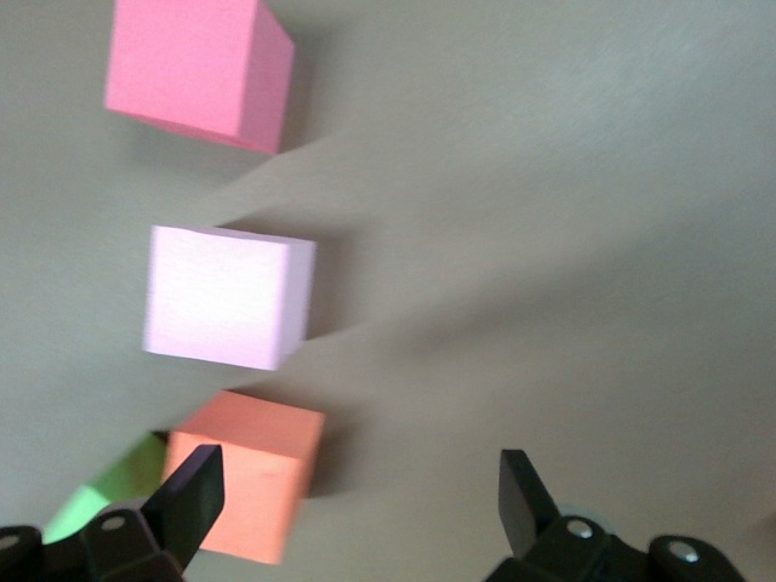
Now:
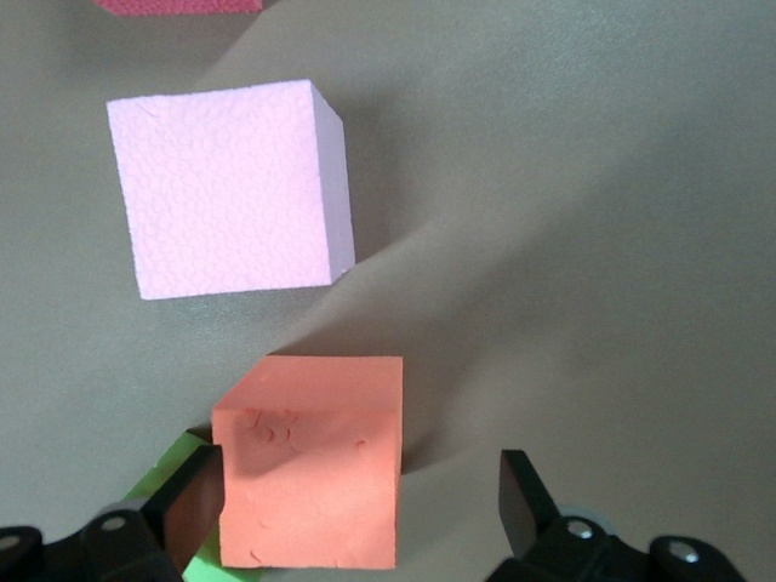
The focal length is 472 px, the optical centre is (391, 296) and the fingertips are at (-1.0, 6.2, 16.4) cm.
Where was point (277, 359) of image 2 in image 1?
[229, 395]
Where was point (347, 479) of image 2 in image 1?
[255, 498]
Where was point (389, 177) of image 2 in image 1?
[341, 287]
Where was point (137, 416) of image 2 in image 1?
[114, 411]
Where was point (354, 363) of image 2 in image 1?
[284, 411]
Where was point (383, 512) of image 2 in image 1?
[276, 525]
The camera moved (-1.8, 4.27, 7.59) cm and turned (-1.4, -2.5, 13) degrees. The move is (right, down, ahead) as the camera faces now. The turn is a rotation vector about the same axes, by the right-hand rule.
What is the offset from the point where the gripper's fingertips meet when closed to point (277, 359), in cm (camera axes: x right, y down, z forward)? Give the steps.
Match in image 1: (229, 395)
Lens distortion: small
With the camera's turn undone = (229, 395) rotated by (1.4, 2.5, -13) degrees = (277, 413)
Disparity in y = 413 - 359 = 54 px
Pixels from centre = 413 - 296 = 117 px
Depth = (focal length * move down - pixels from centre * move ahead) / disparity = (472 * 4.27 - 117 * 7.59) / 54 = (2015.44 - 888.03) / 54 = 1127.41 / 54 = 20.9 cm
Right of the camera = (x - centre x) * depth / focal length = (277 - 391) * 20.9 / 472 = -5.0 cm
Down from the camera = (y - centre y) * depth / focal length = (359 - 296) * 20.9 / 472 = 2.8 cm
From the fingertips = (right, down, depth) - fingertips = (-5.0, 2.8, 20.9) - (-1.0, 6.2, 16.4) = (-4.0, -3.4, 4.5) cm
Is that point where the fingertips would close? no
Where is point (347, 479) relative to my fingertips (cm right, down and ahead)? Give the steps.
Match in image 1: (255, 498)
Lens distortion: small
With the camera's turn undone = (255, 498) rotated by (1.4, 2.5, -13) degrees = (325, 505)
Disparity in y = 505 - 479 = 26 px
Pixels from centre = 505 - 296 = 209 px
Depth = (focal length * move down - pixels from centre * move ahead) / disparity = (472 * 4.27 - 209 * 7.59) / 26 = (2015.44 - 1586.31) / 26 = 429.13 / 26 = 16.5 cm
Right of the camera = (x - centre x) * depth / focal length = (347 - 391) * 16.5 / 472 = -1.5 cm
Down from the camera = (y - centre y) * depth / focal length = (479 - 296) * 16.5 / 472 = 6.4 cm
From the fingertips = (right, down, depth) - fingertips = (-1.5, 6.4, 16.5) - (-1.0, 6.2, 16.4) = (-0.5, 0.2, 0.1) cm
Is that point where the fingertips would close? yes
